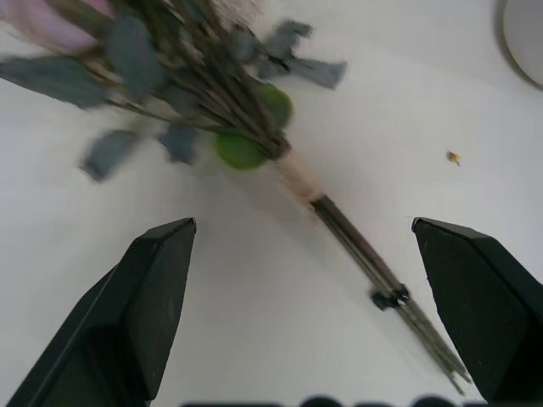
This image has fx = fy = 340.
Is the spot at pixel [496, 62] more in the foreground than the spot at pixel [401, 325]? -> no
How much distance separates the camera from the small crumb near [455, 157]? A rough figure will do. -> roughly 193mm
Depth estimate for the spot at pixel [502, 390], please. A rough figure will do. -> roughly 65mm
Need depth of the spot at pixel [192, 104] from the camera. A rough figure will do. -> roughly 146mm
Please estimate how far the spot at pixel [192, 104] lies from the spot at pixel [496, 62]. A rough figure will do. -> roughly 193mm
